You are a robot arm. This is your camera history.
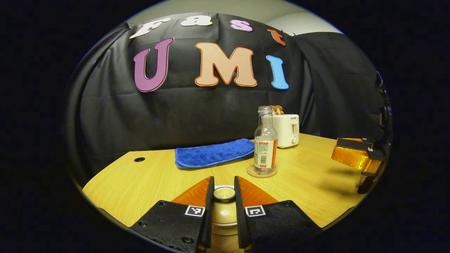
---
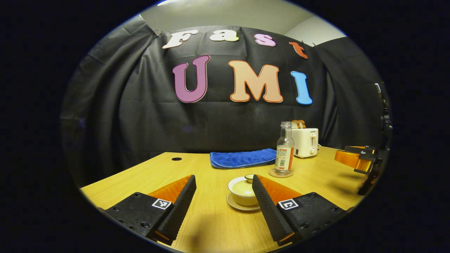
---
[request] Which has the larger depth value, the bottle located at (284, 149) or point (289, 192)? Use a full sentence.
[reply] Of the pair the bottle located at (284, 149) and point (289, 192), the one farther out is the bottle located at (284, 149).
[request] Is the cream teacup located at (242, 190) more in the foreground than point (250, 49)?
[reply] yes
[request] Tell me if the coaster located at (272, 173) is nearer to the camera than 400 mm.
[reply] yes
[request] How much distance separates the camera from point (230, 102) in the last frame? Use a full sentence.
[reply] Judging by eye, point (230, 102) in the last frame is 602 mm from the camera.
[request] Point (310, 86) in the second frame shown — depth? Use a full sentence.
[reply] The distance between the lens and point (310, 86) in the second frame shown is 628 mm.
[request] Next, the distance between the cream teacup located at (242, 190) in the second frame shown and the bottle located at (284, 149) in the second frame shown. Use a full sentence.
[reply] The bottle located at (284, 149) in the second frame shown lies at a distance from the cream teacup located at (242, 190) in the second frame shown of about 202 mm.
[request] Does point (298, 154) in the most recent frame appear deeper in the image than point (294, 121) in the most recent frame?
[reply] no
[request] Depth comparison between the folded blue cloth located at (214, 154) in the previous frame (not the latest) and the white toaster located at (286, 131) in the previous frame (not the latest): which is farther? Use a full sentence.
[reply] Of the folded blue cloth located at (214, 154) in the previous frame (not the latest) and the white toaster located at (286, 131) in the previous frame (not the latest), the one with the larger depth is the white toaster.
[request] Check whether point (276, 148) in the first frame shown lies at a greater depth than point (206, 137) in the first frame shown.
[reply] no
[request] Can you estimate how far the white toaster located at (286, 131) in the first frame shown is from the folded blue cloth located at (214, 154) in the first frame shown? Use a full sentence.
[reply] The real-world distance between the folded blue cloth located at (214, 154) in the first frame shown and the white toaster located at (286, 131) in the first frame shown is approximately 315 mm.
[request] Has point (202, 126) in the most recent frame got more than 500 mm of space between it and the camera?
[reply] yes
